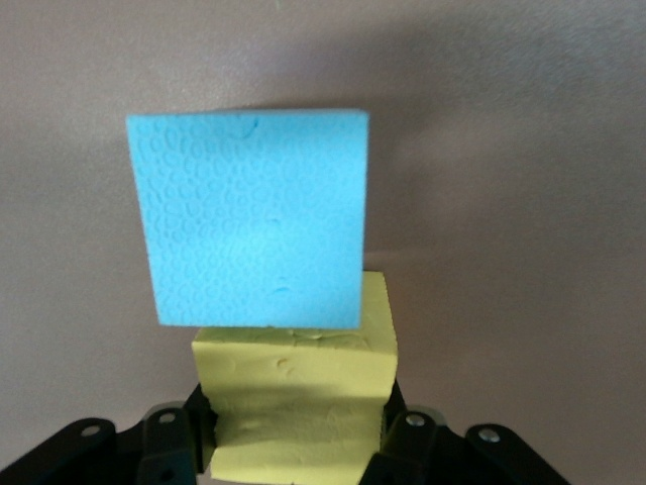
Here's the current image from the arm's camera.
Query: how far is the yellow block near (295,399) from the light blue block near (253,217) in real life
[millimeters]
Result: about 62 millimeters
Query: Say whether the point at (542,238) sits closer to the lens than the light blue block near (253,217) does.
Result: no
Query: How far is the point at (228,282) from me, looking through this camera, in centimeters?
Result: about 11 centimeters
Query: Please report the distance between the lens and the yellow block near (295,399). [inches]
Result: about 5 inches
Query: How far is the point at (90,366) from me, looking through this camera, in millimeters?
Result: about 198 millimeters
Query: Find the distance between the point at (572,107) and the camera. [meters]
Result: about 0.15 meters
